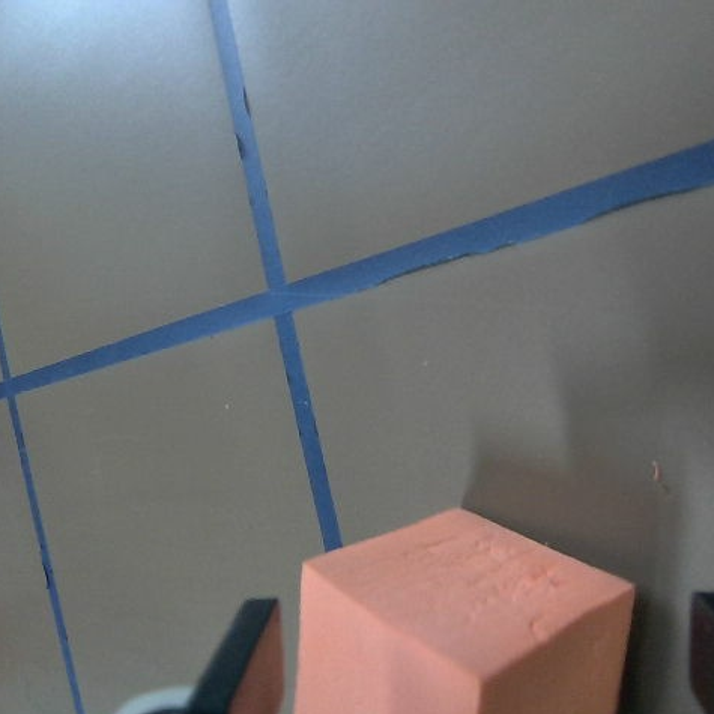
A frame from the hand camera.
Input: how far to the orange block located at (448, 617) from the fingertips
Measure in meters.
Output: approximately 0.009 metres
